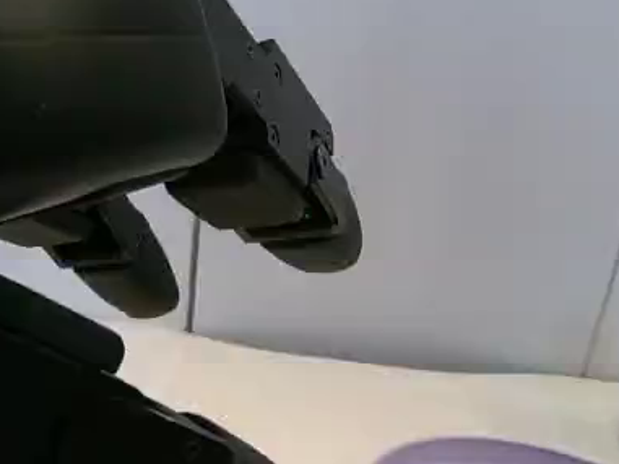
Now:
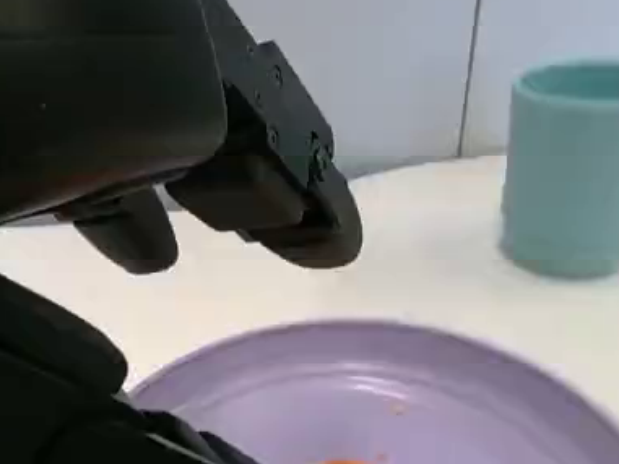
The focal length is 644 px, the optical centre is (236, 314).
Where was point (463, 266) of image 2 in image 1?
[596, 445]
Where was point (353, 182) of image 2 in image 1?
[502, 374]
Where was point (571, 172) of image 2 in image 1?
out of view
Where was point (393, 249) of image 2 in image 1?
[541, 423]
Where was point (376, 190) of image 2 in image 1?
[521, 383]
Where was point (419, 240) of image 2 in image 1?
[560, 422]
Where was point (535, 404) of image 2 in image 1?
out of view
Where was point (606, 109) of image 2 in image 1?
out of view
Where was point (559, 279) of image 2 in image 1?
out of view
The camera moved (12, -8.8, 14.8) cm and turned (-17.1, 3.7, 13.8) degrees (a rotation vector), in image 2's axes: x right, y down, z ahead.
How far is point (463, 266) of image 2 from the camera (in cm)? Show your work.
Match in image 1: (596, 445)
Lens distortion: small
Without the rotation = (596, 445) rotated by (17.1, -3.7, -13.8) degrees = (542, 169)
Parallax in y = 169 - 266 = -97 px
Pixels from centre = 169 - 314 = -145 px
Depth = (focal length * move down - pixels from centre * move ahead) / parallax = (644 * (-8.8) - (-145) * 14.8) / (-97) = (-5667.2 - (-2146)) / (-97) = -3521.2 / (-97) = 36.3 cm
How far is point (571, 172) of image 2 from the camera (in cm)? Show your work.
Match in image 1: out of view, so can't triangulate
Estimated depth ≈ 31.5 cm
